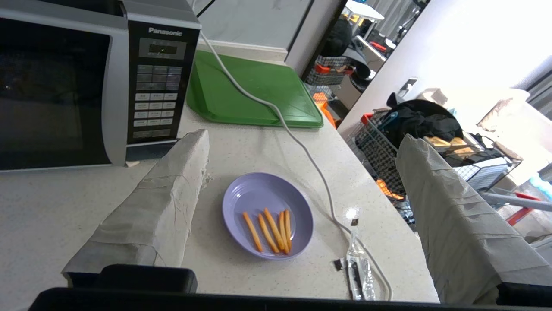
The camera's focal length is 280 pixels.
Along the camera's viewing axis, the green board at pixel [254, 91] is 31.8 in out.
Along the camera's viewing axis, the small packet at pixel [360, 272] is 22.9 in out.
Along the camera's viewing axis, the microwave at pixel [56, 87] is 14.4 in out.
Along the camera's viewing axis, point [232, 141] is 26.7 in out.
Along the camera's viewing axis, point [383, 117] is 50.6 in out.
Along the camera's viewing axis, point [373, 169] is 50.2 in out.
